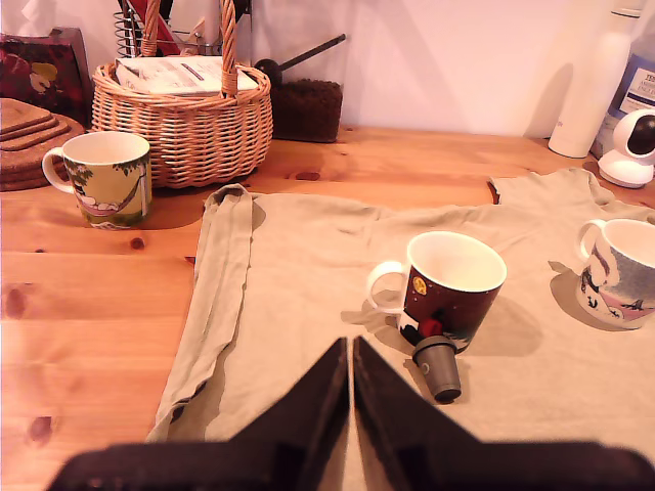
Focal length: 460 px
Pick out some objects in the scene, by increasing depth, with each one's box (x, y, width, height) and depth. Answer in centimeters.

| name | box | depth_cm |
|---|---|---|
| dark red mug | [366, 231, 141, 121] | 42.7 |
| grey patterned mug | [576, 219, 79, 110] | 43.3 |
| beige cloth | [148, 170, 507, 291] | 45.0 |
| green patterned mug | [42, 131, 109, 98] | 45.2 |
| wicker basket | [92, 0, 180, 188] | 52.2 |
| wooden trivet | [0, 117, 71, 34] | 55.8 |
| wooden trivet | [0, 98, 51, 36] | 59.4 |
| wooden trivet | [0, 116, 57, 25] | 60.7 |
| dark red tissue box | [0, 28, 93, 99] | 66.8 |
| coffee container | [253, 2, 96, 141] | 72.0 |
| white security camera | [599, 109, 56, 79] | 73.1 |
| white bottle | [549, 0, 96, 158] | 76.6 |

